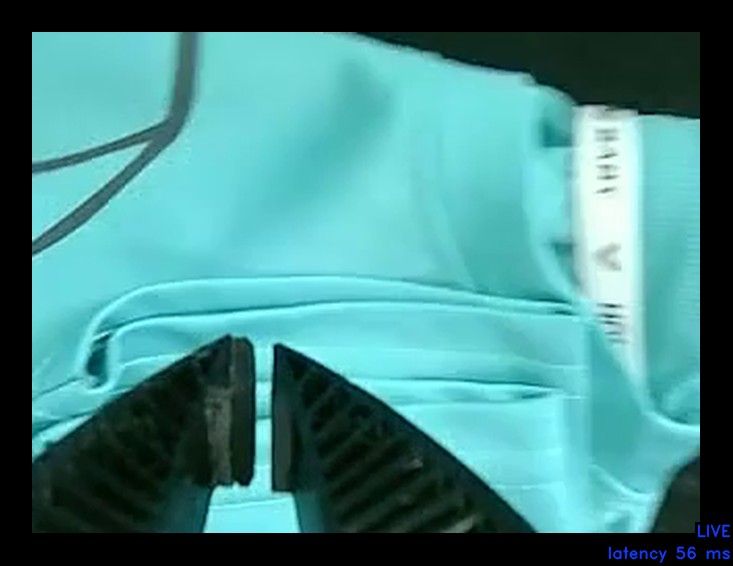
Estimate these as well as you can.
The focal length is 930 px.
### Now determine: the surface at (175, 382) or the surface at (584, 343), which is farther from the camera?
the surface at (584, 343)

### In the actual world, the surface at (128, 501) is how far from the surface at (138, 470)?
0.5 centimetres

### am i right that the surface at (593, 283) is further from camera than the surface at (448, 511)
yes

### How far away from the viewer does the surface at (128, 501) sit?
9.6 centimetres

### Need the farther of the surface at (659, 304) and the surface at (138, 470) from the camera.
the surface at (659, 304)

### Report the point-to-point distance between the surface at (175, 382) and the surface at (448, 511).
3.9 centimetres

